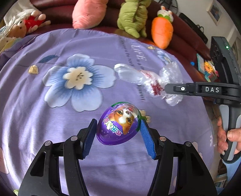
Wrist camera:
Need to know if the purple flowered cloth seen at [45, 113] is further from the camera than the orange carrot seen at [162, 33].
No.
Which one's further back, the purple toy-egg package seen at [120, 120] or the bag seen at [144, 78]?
The bag.
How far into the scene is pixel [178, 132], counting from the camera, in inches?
Roughly 7.4 inches.
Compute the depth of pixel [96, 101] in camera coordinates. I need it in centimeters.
Roughly 17.2 centimeters.
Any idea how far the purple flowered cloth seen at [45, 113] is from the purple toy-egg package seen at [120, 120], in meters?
Roughly 0.137 meters.
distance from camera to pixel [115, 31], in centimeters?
Roughly 53.5 centimeters.
